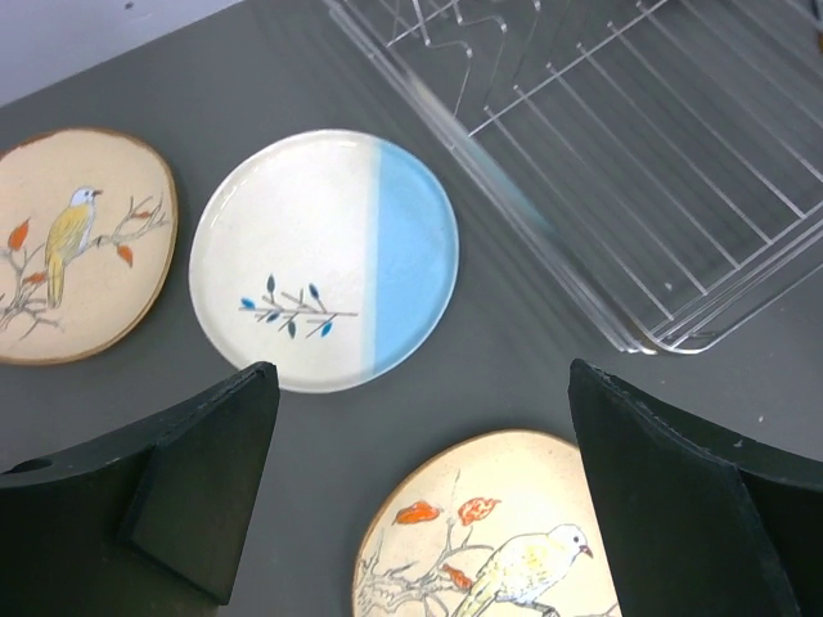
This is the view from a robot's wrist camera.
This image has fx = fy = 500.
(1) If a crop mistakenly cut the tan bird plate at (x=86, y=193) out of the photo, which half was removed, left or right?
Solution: left
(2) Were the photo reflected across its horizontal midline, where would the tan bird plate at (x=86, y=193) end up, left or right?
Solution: left
